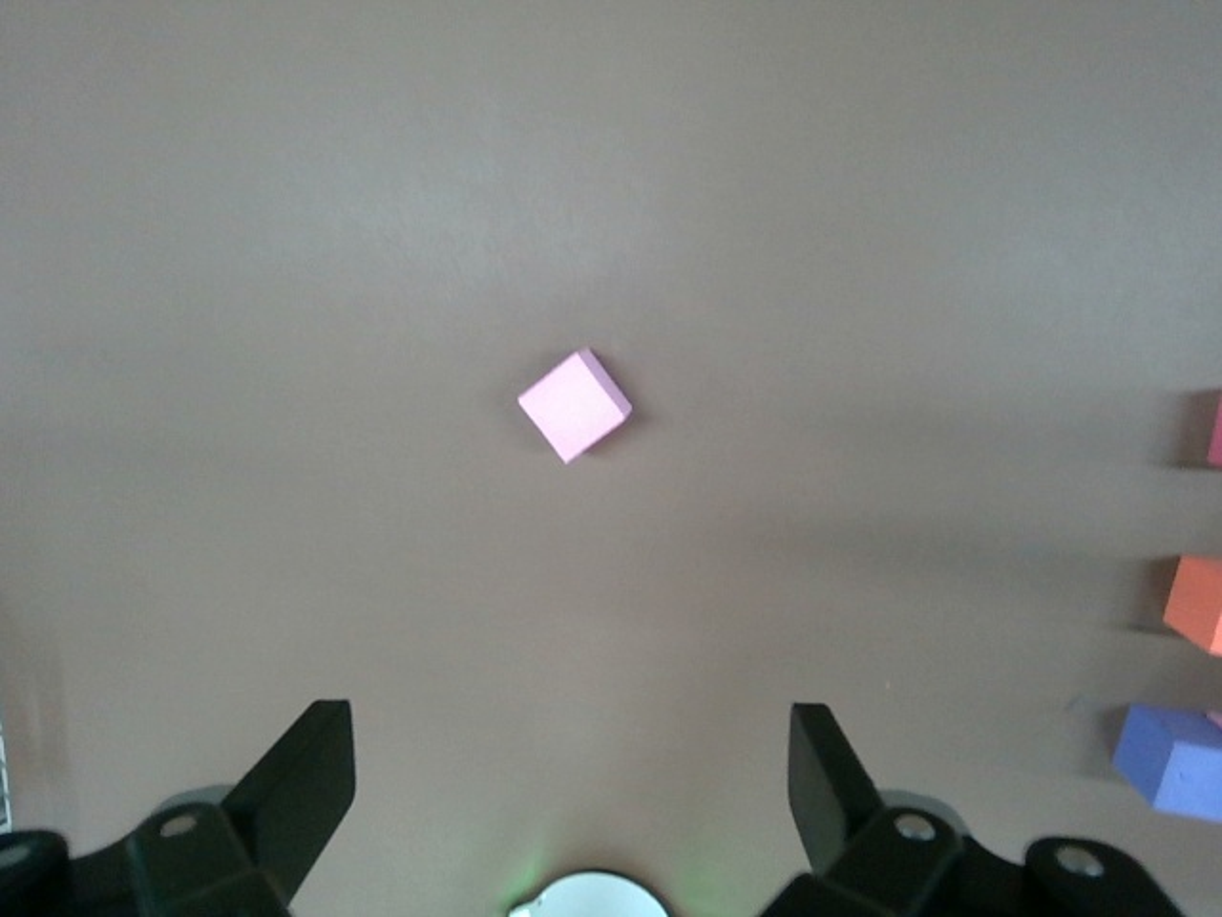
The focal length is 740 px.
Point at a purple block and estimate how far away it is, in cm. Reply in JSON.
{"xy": [1169, 753], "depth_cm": 57.4}
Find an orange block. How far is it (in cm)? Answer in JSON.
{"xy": [1194, 602], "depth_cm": 57.3}
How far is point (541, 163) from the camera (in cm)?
58.7
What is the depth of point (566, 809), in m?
0.715
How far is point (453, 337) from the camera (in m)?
0.626
